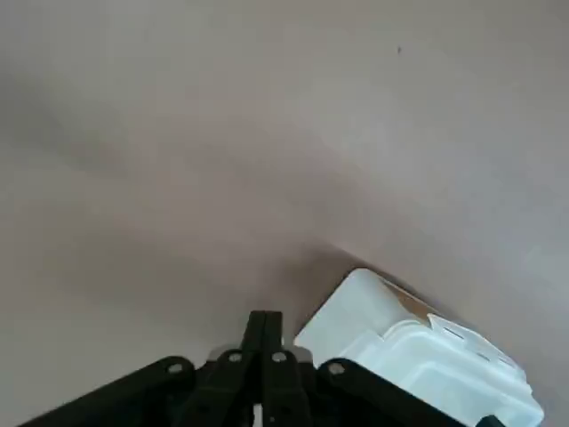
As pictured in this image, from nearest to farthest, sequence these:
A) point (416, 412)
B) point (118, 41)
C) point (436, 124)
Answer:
point (416, 412) → point (118, 41) → point (436, 124)

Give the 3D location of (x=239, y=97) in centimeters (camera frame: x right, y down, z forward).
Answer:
(-3.9, -10.3, 29.3)

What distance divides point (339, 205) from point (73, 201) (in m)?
0.25

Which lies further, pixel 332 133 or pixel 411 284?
pixel 411 284

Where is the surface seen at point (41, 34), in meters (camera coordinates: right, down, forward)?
(-0.176, -0.133, 0.247)

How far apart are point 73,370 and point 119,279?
0.13 metres

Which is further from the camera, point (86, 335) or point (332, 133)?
point (86, 335)

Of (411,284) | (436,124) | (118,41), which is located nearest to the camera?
(118,41)

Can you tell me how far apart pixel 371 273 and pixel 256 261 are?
0.13 m

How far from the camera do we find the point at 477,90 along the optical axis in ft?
1.10

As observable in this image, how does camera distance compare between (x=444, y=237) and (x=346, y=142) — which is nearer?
(x=346, y=142)

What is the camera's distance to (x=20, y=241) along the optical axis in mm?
304

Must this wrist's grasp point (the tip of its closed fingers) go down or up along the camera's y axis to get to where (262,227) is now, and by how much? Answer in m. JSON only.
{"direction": "up", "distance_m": 0.042}

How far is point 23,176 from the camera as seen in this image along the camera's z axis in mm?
283

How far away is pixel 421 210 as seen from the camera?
38.1cm

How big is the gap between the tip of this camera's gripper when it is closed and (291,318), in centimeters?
25.9

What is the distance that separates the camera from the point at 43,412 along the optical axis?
1.268 ft

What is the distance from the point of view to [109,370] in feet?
1.25

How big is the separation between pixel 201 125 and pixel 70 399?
0.34 metres

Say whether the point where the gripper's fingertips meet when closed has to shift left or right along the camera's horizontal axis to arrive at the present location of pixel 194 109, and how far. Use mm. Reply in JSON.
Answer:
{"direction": "left", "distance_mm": 69}

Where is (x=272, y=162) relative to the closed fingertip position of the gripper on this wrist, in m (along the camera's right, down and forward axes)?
(-0.004, -0.103, 0.167)

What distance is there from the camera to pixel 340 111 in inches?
12.45

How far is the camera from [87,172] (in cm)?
29.2

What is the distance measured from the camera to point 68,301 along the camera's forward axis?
337 millimetres

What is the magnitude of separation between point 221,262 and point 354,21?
0.832 feet

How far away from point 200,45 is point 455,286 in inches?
15.78

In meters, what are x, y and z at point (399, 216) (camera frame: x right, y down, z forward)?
(0.125, -0.002, 0.378)
